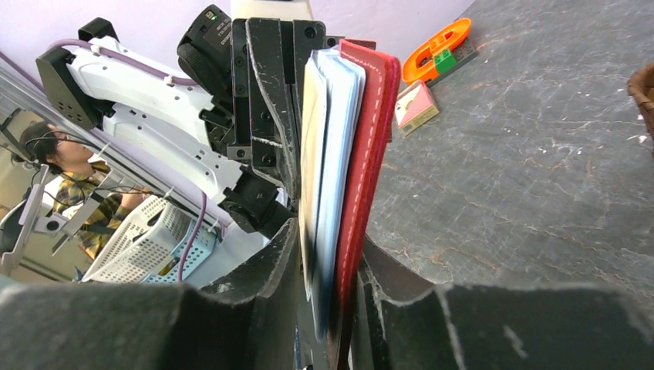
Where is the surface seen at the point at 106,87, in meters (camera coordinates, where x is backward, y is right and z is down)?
(-0.385, -0.256, -0.115)

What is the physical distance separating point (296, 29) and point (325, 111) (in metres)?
0.14

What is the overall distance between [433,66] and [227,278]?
0.58 meters

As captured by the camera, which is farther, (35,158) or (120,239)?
(120,239)

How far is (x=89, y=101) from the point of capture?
1.373ft

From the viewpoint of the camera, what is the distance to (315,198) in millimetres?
103

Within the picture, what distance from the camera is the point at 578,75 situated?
361 mm

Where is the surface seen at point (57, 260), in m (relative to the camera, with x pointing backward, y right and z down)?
(-4.375, -3.550, 0.992)

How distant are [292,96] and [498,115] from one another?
320 millimetres

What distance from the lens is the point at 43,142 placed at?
2.342 feet

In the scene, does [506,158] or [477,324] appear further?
[506,158]

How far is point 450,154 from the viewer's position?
1.424ft

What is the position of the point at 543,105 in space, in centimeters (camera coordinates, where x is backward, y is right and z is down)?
(-36.9, 24.4, -9.0)

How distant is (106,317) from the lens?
32 millimetres

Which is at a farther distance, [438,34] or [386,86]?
[438,34]

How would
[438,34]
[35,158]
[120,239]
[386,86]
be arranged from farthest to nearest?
[120,239], [35,158], [438,34], [386,86]

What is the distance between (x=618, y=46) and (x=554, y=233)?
23.3 centimetres

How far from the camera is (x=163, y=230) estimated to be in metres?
0.80

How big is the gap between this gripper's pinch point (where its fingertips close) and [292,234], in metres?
0.03

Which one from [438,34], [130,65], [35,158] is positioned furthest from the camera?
[35,158]

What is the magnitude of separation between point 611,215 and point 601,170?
47 millimetres

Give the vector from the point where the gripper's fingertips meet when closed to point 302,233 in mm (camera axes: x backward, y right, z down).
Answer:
(22, -7, 2)

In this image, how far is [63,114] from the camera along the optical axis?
0.45 meters

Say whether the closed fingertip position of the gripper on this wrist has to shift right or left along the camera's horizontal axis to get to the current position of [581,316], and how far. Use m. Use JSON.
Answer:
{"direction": "right", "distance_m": 0.026}

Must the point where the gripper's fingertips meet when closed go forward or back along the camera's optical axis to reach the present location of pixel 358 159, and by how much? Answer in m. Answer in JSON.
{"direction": "back", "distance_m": 0.066}

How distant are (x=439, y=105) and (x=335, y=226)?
19.27 inches

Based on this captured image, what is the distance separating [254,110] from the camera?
22.6cm
